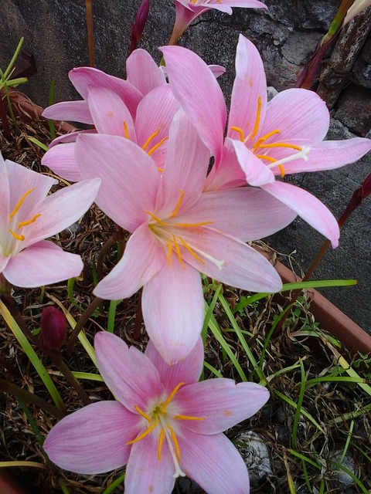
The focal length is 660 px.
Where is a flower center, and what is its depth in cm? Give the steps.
Location: (165, 428)
Edge pixels: (161, 402), (175, 477)
Span in the image = sqrt((175 - 161)**2 + (477 - 402)**2) = 76 px
True span ~ 2.9 cm
Depth = focal length * true span / span in the image = 660 * 2.9 / 76 = 25.2 cm
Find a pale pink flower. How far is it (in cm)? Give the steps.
Location: (178, 231)
Edge pixels: (127, 139), (201, 326)
Span in the image = sqrt((201 - 127)**2 + (326 - 139)**2) = 201 px
True span ~ 6.9 cm
Depth = focal length * true span / span in the image = 660 * 6.9 / 201 = 22.7 cm
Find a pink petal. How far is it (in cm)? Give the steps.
Location: (198, 96)
Edge pixels: (175, 46), (219, 157)
Span in the image = sqrt((219 - 175)**2 + (157 - 46)**2) = 119 px
True span ~ 4.0 cm
Depth = focal length * true span / span in the image = 660 * 4.0 / 119 = 22.2 cm
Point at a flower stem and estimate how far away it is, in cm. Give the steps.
Location: (82, 323)
Edge pixels: (66, 353), (98, 296)
Span in the image = sqrt((98 - 66)**2 + (353 - 296)**2) = 65 px
True span ~ 2.8 cm
Depth = focal length * true span / span in the image = 660 * 2.8 / 65 = 28.4 cm
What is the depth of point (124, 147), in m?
0.216
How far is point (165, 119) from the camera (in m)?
0.255
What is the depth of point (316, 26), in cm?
42.8
